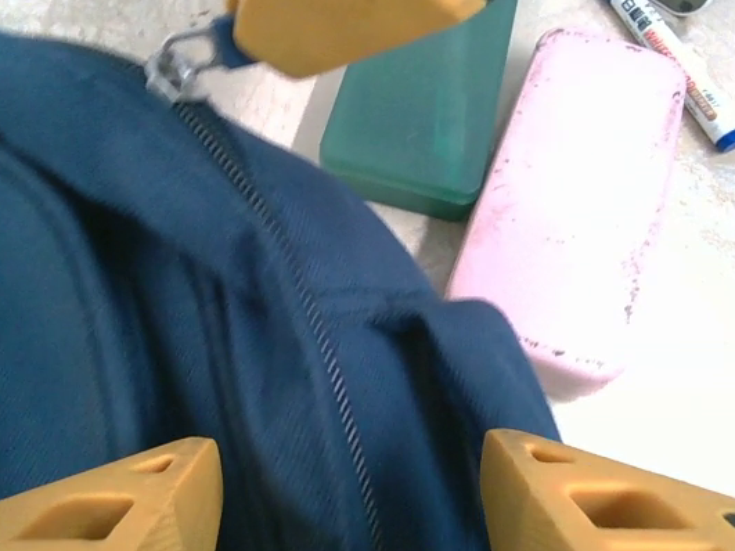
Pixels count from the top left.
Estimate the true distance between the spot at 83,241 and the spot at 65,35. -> 22.1 cm.
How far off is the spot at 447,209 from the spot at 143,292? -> 15.0 cm.
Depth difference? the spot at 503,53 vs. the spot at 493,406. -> 14.2 cm.
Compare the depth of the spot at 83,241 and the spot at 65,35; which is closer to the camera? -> The spot at 83,241.
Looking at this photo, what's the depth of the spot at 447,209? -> 22.9 cm.
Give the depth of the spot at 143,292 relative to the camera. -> 10.6 cm.
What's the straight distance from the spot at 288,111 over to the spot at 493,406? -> 19.1 cm.
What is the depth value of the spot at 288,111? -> 25.5 cm.
